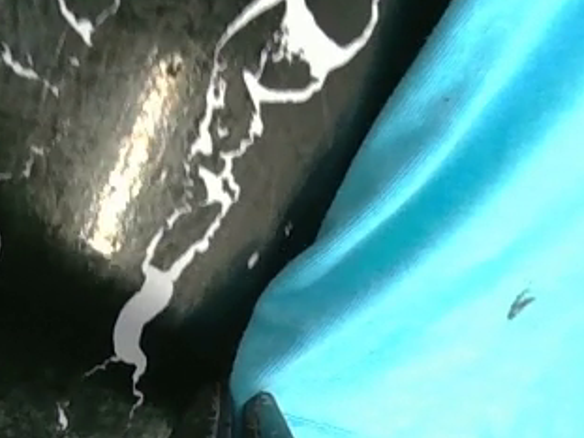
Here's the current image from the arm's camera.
Operator: What's the depth of pixel (442, 324) in this frame?
Robot: From where the picture was taken, pixel (442, 324) is about 18.1 centimeters away.
Operator: Under 20 centimeters from the camera, pixel (218, 416)? (Y/N)
Robot: Y
Operator: Compute the depth of pixel (380, 399) in camera coordinates.
Robot: Looking through the camera, pixel (380, 399) is about 18.0 centimeters away.
Operator: Tell me if pixel (102, 23) is beyond 6 centimeters from the camera. (Y/N)
Robot: Y
Operator: What's the depth of pixel (147, 228) in this frame?
Robot: Pixel (147, 228) appears at a camera distance of 12.2 centimeters.
